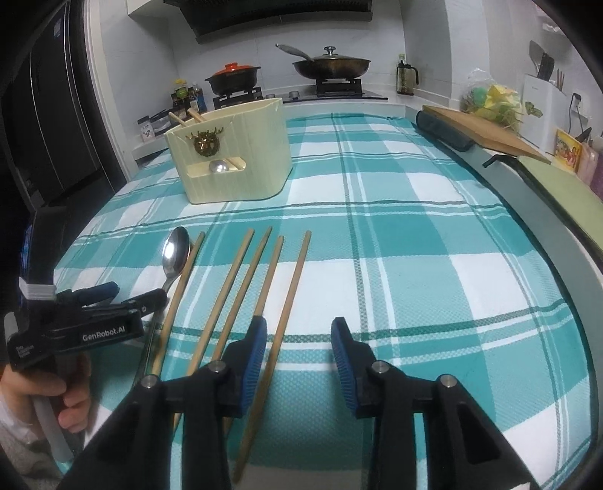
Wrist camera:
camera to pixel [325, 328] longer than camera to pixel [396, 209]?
no

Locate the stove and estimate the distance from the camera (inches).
[339, 89], 28.4 in

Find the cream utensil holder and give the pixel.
[230, 162]

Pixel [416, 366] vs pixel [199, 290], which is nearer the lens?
pixel [416, 366]

